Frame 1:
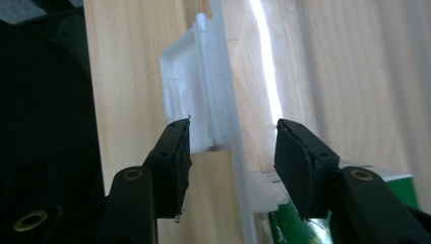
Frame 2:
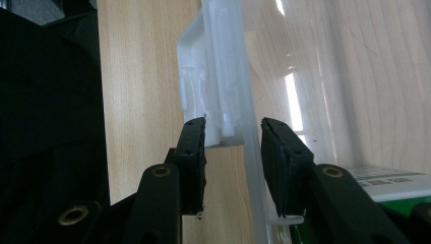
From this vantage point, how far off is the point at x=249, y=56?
7.1 inches.
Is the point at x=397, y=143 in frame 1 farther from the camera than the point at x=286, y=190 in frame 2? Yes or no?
Yes.
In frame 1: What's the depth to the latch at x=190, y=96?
5.3 inches.
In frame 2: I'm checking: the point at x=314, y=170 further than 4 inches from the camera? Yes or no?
No.
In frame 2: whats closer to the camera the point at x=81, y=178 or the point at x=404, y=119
The point at x=404, y=119.
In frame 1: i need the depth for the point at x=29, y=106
8.0 inches.
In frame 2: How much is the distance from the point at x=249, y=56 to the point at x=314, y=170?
5.1 inches.
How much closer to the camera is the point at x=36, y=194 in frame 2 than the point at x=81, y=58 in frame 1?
3.4 inches.
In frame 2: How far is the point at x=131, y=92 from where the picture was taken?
7.5 inches.
